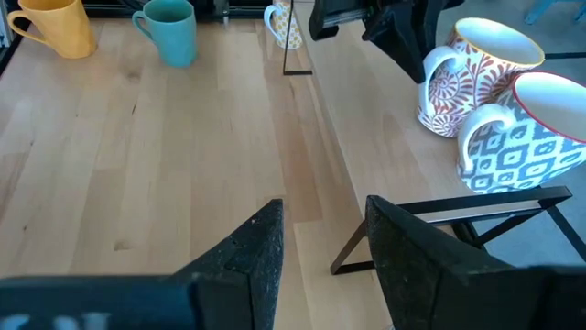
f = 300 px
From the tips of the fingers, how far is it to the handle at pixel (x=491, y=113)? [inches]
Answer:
approx 8.4 in
